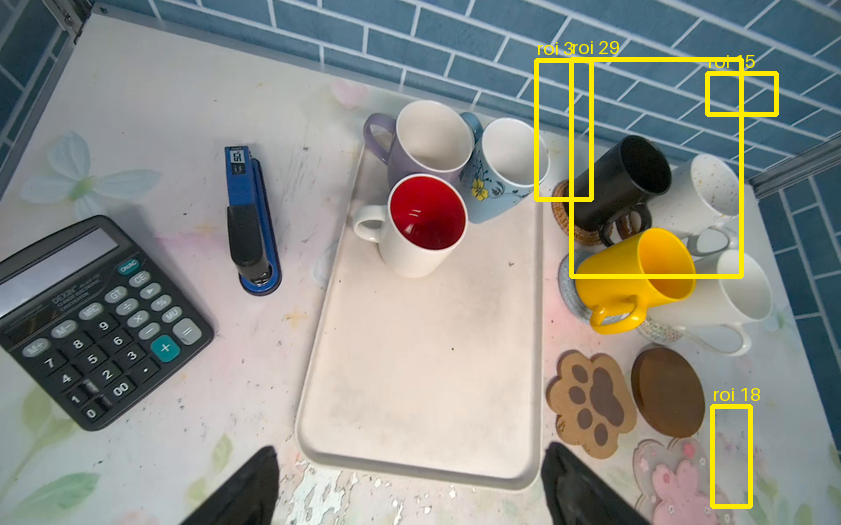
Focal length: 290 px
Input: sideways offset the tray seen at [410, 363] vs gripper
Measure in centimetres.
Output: Right by 0.4 centimeters.
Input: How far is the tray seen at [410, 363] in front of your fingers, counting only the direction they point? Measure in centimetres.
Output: 20.3 centimeters.
